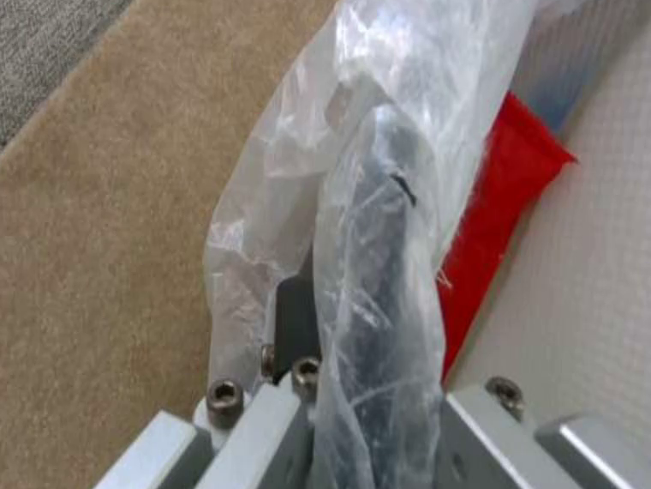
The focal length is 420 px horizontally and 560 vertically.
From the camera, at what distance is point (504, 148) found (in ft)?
0.56

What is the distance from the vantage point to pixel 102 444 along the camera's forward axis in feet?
0.98

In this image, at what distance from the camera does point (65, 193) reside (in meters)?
0.35

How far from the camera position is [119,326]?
33.7cm

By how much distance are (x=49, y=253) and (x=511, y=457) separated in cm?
36.9

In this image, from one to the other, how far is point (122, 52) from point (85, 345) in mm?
245

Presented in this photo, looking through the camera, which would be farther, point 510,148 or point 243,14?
point 243,14

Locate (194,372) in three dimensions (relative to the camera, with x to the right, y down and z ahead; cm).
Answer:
(-11.4, 8.3, 35.1)

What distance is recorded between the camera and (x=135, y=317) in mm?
345

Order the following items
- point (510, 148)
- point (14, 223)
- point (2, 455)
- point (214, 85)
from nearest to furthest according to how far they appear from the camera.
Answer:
point (510, 148) < point (2, 455) < point (14, 223) < point (214, 85)

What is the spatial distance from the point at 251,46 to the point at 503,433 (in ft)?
1.69

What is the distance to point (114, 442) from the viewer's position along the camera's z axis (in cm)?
30.5

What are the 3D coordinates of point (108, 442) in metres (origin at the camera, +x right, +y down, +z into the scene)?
(-0.167, 0.114, 0.303)

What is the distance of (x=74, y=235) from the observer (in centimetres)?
34.6

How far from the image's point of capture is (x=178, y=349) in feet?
1.16

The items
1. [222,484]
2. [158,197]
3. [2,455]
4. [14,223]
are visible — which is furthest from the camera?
[158,197]

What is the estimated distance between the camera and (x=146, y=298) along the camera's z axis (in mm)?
355

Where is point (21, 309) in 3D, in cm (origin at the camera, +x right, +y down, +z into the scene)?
(-23.8, 3.8, 30.8)

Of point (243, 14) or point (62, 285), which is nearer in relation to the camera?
point (62, 285)

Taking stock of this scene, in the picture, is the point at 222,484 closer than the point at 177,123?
Yes

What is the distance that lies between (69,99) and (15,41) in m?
0.07

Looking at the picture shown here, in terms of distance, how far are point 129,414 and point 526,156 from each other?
0.30 metres
